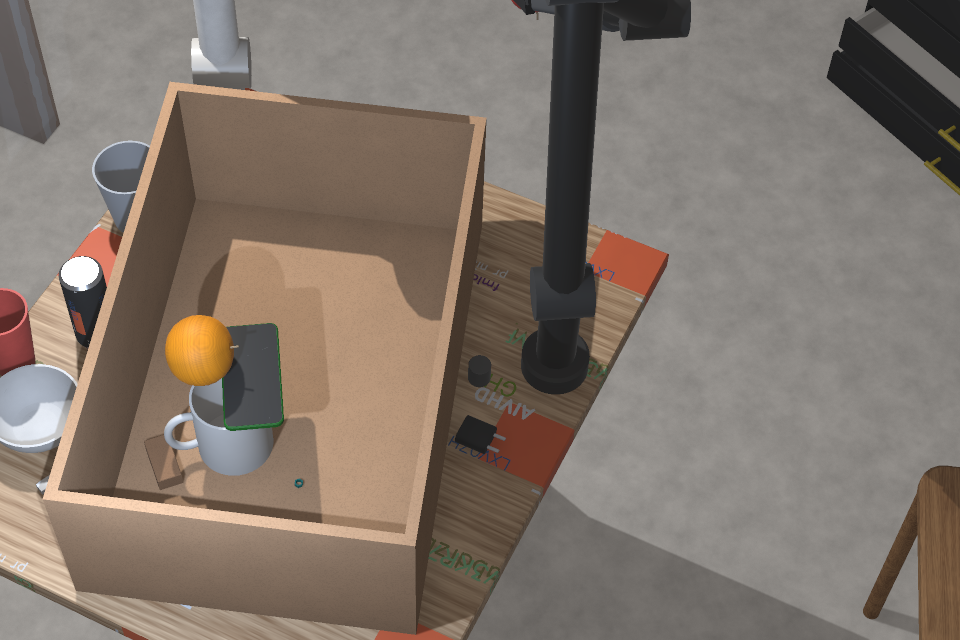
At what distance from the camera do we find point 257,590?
201.9cm

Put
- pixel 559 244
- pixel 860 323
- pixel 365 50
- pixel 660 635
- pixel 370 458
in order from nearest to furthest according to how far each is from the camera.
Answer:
pixel 559 244 → pixel 370 458 → pixel 660 635 → pixel 860 323 → pixel 365 50

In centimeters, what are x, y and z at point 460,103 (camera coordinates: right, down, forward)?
(-4.0, -44.7, 369.7)

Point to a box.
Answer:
(163,462)

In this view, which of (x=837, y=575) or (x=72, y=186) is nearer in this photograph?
(x=837, y=575)

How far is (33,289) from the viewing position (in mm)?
3404

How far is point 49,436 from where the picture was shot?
2.20m

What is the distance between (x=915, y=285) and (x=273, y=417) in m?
1.76

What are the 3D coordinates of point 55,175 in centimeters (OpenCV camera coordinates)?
(-84.5, -28.7, 356.3)

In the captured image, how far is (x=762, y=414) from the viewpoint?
3.29 meters

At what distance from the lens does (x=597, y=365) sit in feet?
7.48

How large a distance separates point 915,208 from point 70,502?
7.077 feet

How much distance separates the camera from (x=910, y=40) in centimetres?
369.6

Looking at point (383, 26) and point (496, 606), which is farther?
point (383, 26)

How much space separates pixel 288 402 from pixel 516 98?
5.281 feet

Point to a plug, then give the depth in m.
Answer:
(477, 435), 2.194 m

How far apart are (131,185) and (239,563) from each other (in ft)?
2.12

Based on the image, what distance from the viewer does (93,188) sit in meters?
3.55

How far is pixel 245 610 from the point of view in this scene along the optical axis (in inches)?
81.40
